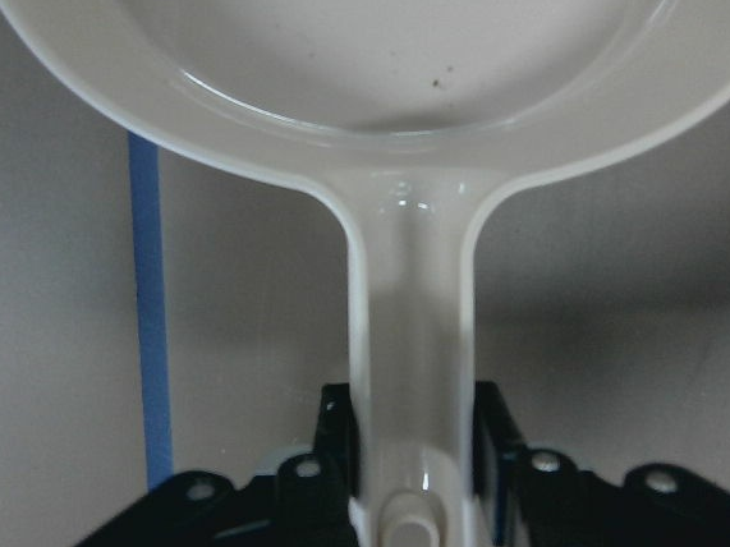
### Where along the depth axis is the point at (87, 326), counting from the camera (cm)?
21.7 cm, roughly.

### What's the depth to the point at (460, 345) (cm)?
Roughly 15.0 cm.

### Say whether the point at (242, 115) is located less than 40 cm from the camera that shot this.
Yes

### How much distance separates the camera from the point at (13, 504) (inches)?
That's 8.9 in.

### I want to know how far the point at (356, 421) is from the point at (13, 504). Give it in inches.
Estimated: 6.4 in.

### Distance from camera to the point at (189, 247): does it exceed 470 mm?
No

